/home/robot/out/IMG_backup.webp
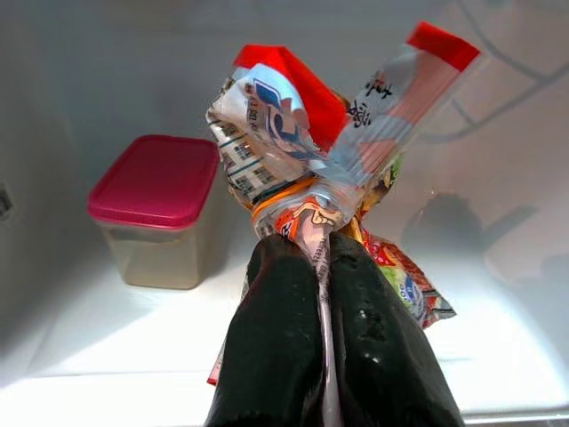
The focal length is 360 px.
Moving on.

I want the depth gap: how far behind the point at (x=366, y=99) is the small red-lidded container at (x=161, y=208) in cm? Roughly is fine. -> 10 centimetres farther.
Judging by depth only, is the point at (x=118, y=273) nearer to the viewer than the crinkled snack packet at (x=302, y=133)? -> no
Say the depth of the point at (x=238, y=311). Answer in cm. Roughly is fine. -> It's about 6 centimetres away.
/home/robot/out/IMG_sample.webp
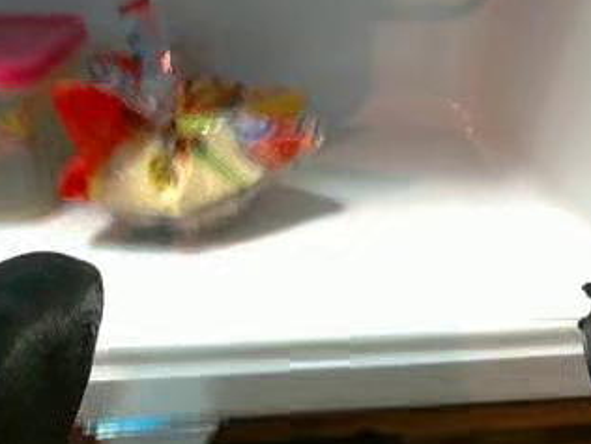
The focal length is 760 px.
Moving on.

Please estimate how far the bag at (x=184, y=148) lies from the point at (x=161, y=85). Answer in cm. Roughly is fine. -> 3 centimetres or so.
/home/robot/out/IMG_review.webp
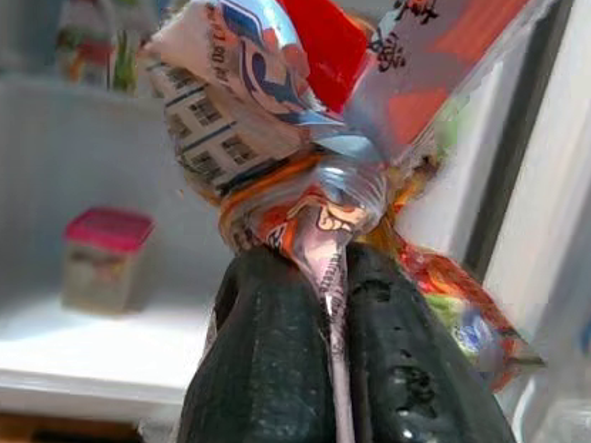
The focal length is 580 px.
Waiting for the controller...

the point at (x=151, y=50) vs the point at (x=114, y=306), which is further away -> Looks like the point at (x=114, y=306).
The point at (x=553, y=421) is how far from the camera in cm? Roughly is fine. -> Maybe 27 centimetres.
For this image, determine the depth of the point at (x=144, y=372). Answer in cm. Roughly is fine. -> It's roughly 40 centimetres from the lens.
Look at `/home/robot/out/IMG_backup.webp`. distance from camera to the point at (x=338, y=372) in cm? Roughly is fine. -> About 6 centimetres.
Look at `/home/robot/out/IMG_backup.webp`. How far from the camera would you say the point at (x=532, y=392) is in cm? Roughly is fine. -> Close to 20 centimetres.
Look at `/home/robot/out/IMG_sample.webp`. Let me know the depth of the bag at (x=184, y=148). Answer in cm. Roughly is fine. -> About 28 centimetres from the camera.
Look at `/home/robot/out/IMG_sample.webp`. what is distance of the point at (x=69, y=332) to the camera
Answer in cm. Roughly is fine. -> The depth is 9 centimetres.
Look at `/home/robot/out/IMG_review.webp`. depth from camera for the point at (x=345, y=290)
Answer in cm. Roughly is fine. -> 8 centimetres from the camera.
